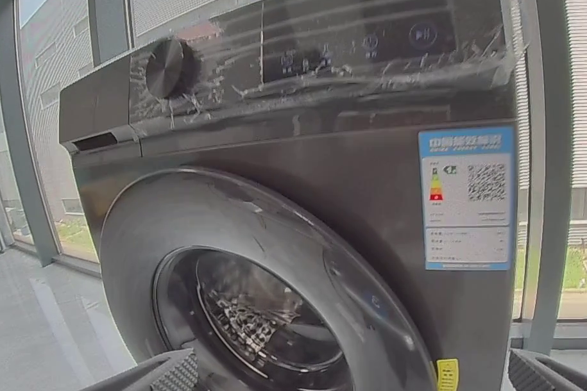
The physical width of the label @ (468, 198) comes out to 6.7 centimeters.
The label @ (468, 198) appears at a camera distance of 23.4 centimeters.
